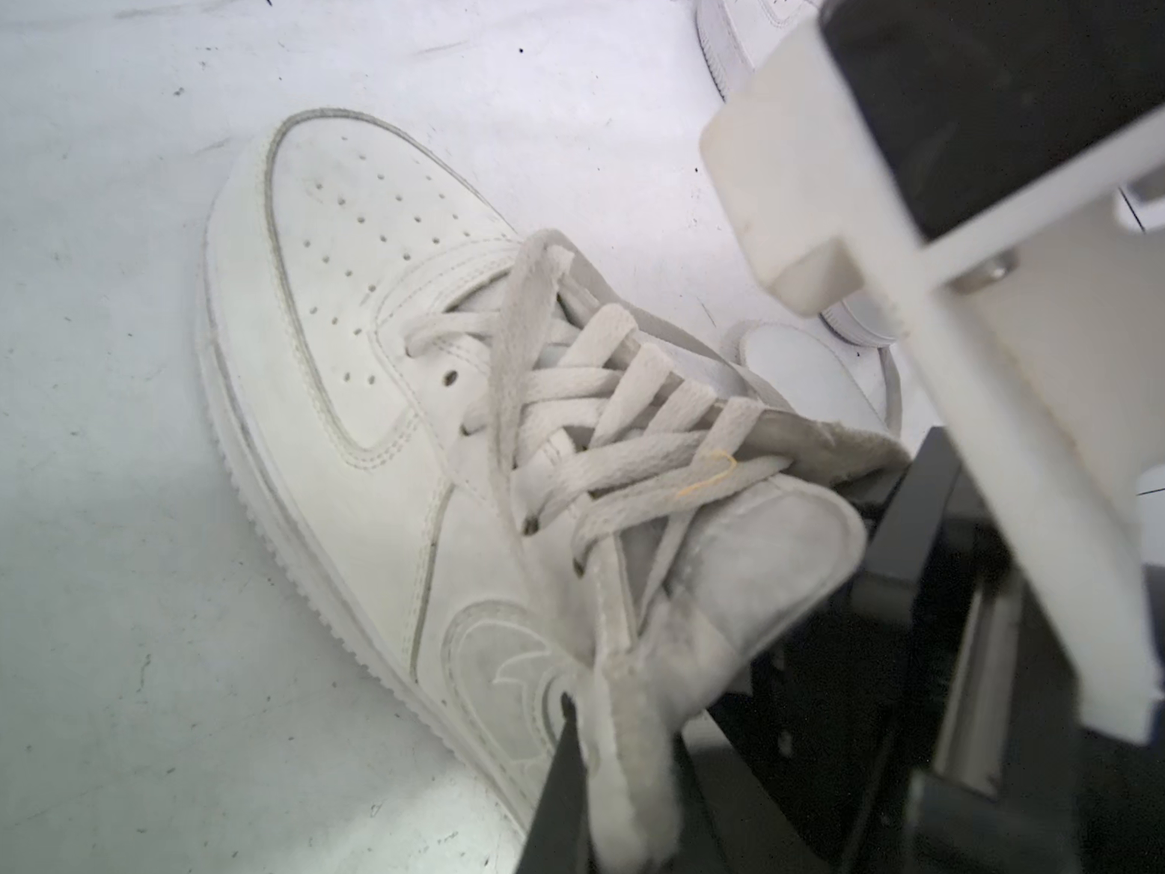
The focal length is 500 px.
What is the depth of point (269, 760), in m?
0.13
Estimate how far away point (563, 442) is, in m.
0.10
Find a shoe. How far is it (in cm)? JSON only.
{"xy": [542, 524], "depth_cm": 9.1}
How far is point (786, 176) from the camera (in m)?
0.07
